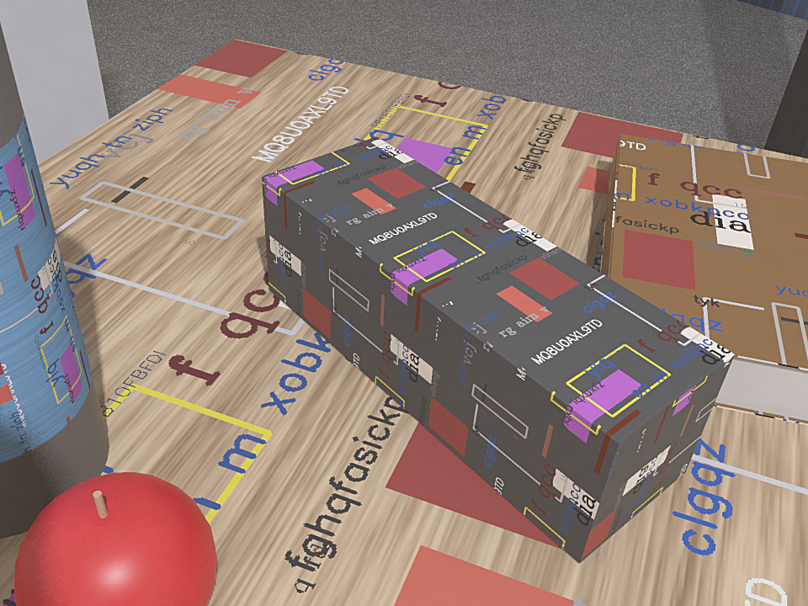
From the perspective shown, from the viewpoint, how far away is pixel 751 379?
0.367m

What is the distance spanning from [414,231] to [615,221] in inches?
5.50

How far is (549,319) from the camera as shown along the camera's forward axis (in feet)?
1.025

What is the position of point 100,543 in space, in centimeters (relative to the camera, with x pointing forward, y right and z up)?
(24.1, -9.0, -7.2)

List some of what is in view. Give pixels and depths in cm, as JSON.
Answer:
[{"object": "box", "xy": [492, 337], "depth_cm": 30.2}]

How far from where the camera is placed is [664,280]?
40.0 centimetres

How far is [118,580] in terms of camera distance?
23.7 cm

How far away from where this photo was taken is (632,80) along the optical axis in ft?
9.293

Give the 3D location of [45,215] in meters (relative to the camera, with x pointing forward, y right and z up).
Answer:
(0.266, -0.118, 0.029)

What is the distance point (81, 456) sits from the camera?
12.27 inches

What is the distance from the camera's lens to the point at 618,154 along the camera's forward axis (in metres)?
0.503

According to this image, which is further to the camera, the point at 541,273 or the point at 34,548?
the point at 541,273

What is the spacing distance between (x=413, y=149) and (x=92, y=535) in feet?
1.238

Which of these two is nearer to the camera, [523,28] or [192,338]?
[192,338]

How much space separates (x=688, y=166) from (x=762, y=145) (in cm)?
224.3

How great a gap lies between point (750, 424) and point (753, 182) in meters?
0.176

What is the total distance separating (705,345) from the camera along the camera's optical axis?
0.305 metres
